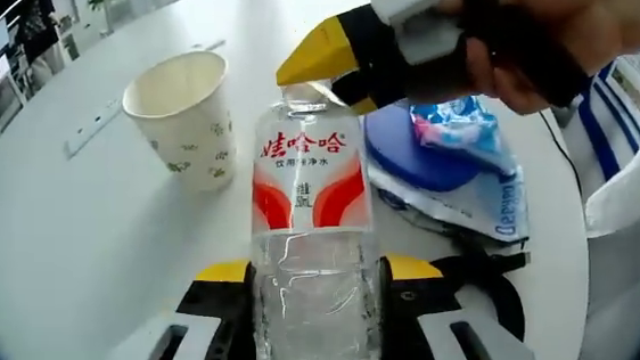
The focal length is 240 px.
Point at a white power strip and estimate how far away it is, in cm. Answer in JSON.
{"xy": [111, 111], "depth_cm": 23.1}
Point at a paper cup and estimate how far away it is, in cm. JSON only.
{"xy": [174, 101], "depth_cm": 14.8}
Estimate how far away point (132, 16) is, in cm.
118.5
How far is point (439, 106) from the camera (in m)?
0.197
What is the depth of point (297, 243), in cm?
8.9
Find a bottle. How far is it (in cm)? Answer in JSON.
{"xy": [313, 244], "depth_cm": 8.8}
